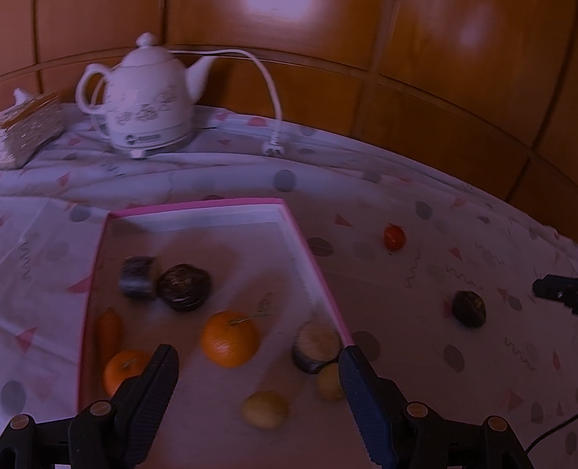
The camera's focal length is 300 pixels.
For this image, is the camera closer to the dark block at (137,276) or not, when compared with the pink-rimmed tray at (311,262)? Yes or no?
yes
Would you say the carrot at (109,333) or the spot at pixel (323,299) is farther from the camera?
the spot at pixel (323,299)
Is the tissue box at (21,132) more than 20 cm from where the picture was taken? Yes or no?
yes
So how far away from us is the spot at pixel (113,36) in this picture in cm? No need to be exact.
~44 cm
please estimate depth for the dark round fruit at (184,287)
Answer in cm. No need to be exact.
~22 cm
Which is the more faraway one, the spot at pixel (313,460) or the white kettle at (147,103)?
the white kettle at (147,103)
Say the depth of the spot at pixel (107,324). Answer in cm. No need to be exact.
~18 cm
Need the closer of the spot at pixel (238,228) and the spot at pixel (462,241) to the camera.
the spot at pixel (238,228)
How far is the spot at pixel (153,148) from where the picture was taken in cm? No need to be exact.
~42 cm
